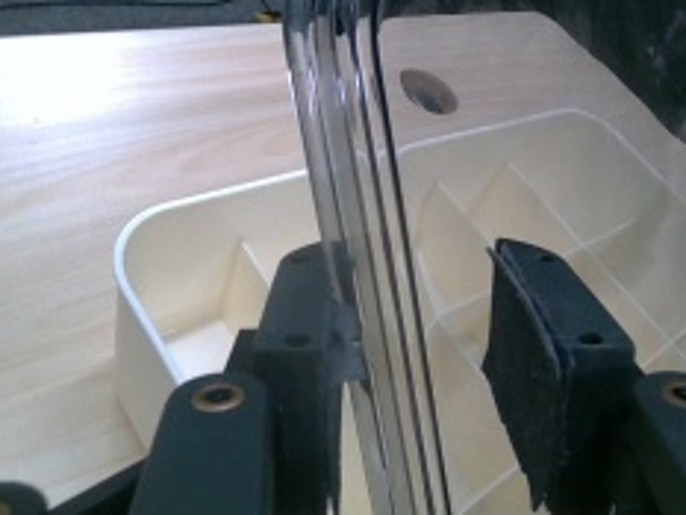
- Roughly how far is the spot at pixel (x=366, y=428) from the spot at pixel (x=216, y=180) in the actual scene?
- approximately 261 millimetres
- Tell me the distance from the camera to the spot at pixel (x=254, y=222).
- approximately 247 millimetres
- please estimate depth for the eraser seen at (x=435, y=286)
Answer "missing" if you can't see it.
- missing
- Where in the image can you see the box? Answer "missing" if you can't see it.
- (x=178, y=236)
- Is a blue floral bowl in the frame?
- nope
